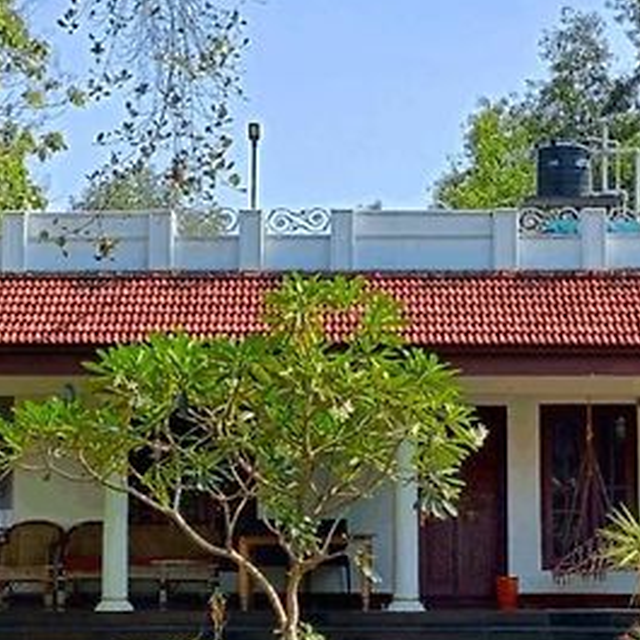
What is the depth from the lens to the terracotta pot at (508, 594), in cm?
1676.6
